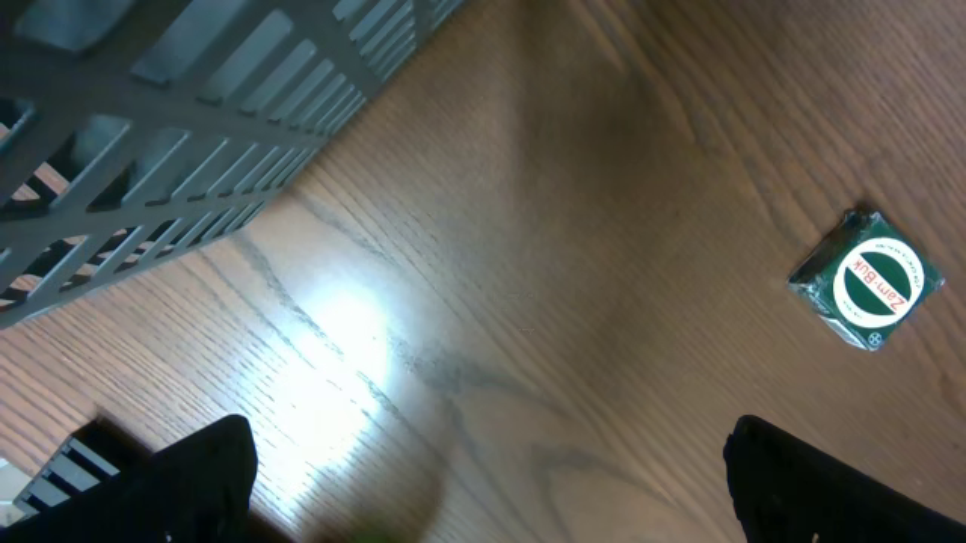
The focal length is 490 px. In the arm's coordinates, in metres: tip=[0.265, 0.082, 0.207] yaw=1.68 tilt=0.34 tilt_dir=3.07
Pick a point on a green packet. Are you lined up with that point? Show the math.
Green packet: at (864, 279)
Where the gripper would land: (462, 285)
Error right in the image ≈ 0.248 m
Error up in the image ≈ 0.008 m
Image right, in the arm's axes = (cos(yaw), sin(yaw)) = (cos(1.68), sin(1.68)) = (-0.109, 0.994)
Image up, in the arm's axes = (-sin(yaw), cos(yaw)) = (-0.994, -0.109)
Move = error right · image right + error up · image up = 0.248 · (-0.109, 0.994) + 0.008 · (-0.994, -0.109) = (-0.035, 0.246) m
New position = tip + move = (0.265, 0.082) + (-0.035, 0.246) = (0.230, 0.328) m
Distance to move = √((-0.035)² + 0.246²) = 0.248 m
Lined up (within 0.02 m)? 0.248 ≥ 0.02, so no
